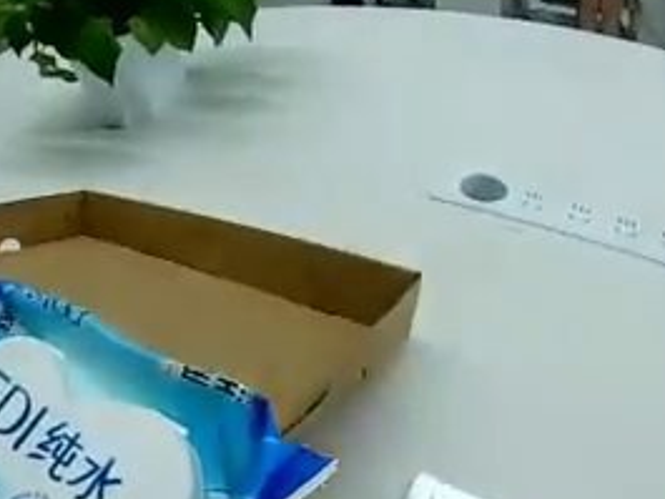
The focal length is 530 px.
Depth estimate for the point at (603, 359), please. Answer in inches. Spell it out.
twelve inches
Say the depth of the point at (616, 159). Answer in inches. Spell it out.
nineteen inches
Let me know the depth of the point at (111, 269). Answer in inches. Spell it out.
fourteen inches
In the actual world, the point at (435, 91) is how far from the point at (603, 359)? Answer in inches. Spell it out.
sixteen inches
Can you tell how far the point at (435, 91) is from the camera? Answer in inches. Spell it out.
twenty-four inches
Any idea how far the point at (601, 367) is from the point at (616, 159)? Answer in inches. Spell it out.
eleven inches
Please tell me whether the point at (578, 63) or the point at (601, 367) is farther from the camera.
the point at (578, 63)
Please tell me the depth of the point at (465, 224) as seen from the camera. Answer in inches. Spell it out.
sixteen inches
